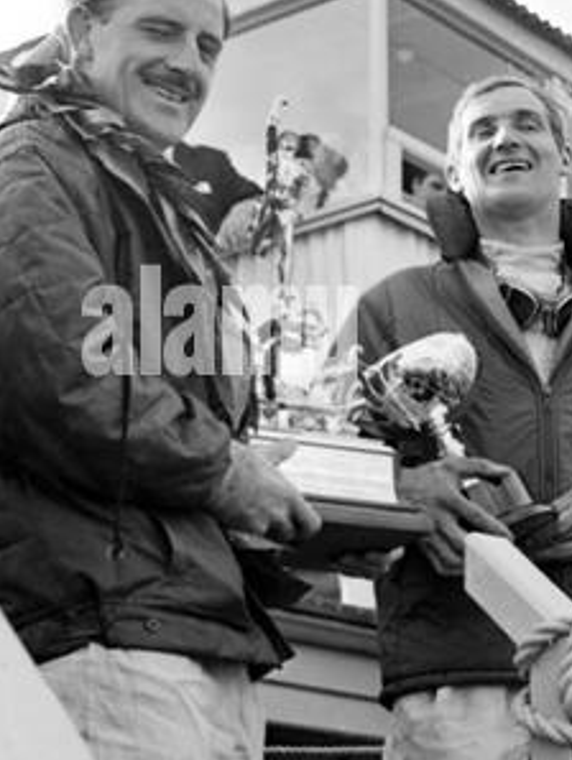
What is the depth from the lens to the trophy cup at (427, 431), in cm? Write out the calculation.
Edge pixels: (420, 337), (524, 546)
Physical size across the view ≈ 28.7 cm
Size in pixels = sqrt((524 - 420)^2 + (546 - 337)^2) = 233 px
Focal length ≈ 1870 px
Distance from the camera = focal length * physical size / size in pixels = 1870 * 28.7 / 233 = 230.3 cm
